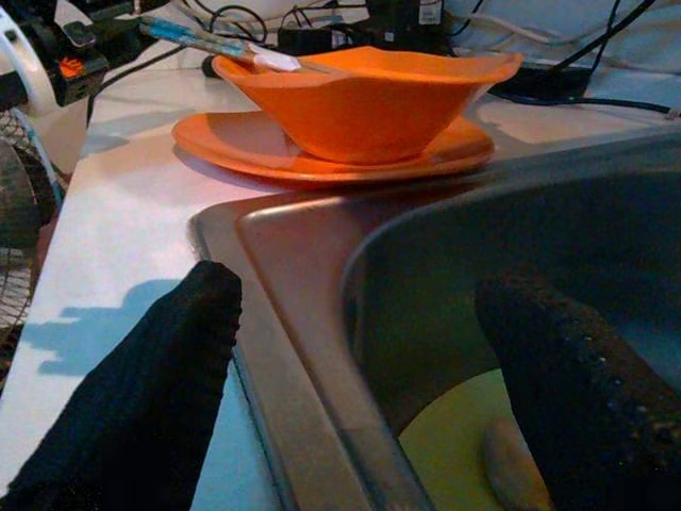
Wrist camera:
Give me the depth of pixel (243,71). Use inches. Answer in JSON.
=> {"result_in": 11.4}
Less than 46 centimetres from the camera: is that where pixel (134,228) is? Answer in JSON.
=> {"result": true}
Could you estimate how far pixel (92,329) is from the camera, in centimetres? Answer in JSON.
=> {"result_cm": 15.6}
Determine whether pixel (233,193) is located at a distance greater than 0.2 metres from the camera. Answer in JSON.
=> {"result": true}
